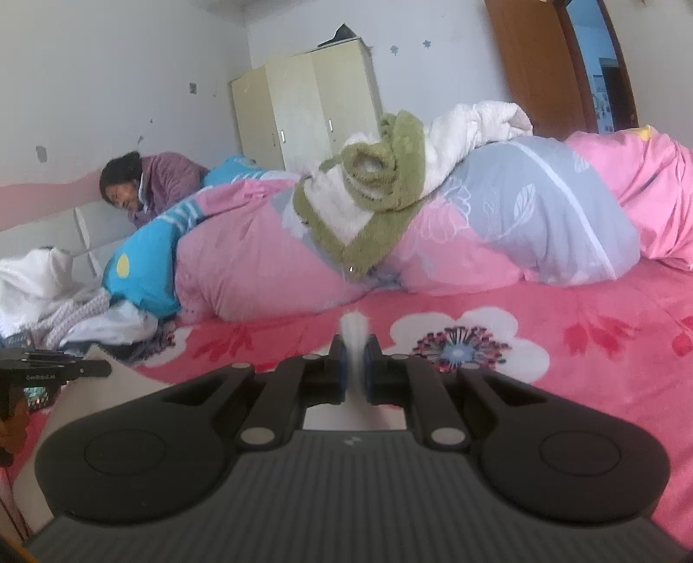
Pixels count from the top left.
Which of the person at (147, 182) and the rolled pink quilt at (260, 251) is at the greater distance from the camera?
Comparing the person at (147, 182) with the rolled pink quilt at (260, 251), the object at greater depth is the person.
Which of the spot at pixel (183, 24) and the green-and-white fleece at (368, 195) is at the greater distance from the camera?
Comparing the spot at pixel (183, 24) with the green-and-white fleece at (368, 195), the object at greater depth is the spot at pixel (183, 24).
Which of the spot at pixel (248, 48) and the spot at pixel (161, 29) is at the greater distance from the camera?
Comparing the spot at pixel (248, 48) with the spot at pixel (161, 29), the object at greater depth is the spot at pixel (248, 48).
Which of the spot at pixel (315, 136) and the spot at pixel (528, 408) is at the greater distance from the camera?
Comparing the spot at pixel (315, 136) with the spot at pixel (528, 408), the object at greater depth is the spot at pixel (315, 136).
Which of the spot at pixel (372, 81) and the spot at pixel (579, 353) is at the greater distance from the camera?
Comparing the spot at pixel (372, 81) with the spot at pixel (579, 353), the object at greater depth is the spot at pixel (372, 81).
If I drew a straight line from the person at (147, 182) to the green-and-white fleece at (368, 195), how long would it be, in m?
The real-world distance between the person at (147, 182) and the green-and-white fleece at (368, 195) is approximately 0.99 metres.
